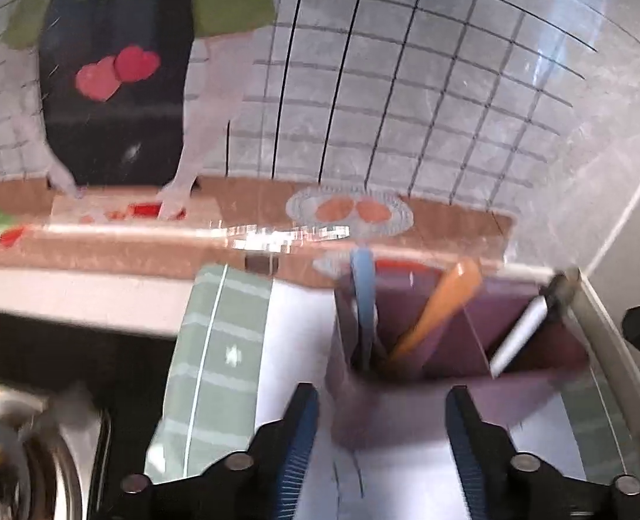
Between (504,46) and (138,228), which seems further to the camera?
(138,228)

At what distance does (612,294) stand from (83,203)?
1.958 ft

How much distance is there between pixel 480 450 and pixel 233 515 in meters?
0.061

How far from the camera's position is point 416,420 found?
216 mm

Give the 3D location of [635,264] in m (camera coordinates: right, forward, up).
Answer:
(0.347, 0.290, 0.005)

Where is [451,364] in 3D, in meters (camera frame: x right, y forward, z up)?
(0.099, 0.253, -0.079)

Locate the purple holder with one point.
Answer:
[438,399]

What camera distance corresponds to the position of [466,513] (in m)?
0.210

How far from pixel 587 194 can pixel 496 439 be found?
34.4cm

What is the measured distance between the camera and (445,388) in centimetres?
18.6

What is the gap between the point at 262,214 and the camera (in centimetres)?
33.0

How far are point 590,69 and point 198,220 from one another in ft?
1.261

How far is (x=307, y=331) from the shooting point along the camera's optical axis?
330 millimetres

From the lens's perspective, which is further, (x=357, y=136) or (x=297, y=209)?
(x=297, y=209)

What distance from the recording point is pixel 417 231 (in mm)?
342

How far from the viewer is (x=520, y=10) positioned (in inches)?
7.73

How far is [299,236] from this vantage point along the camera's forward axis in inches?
13.49
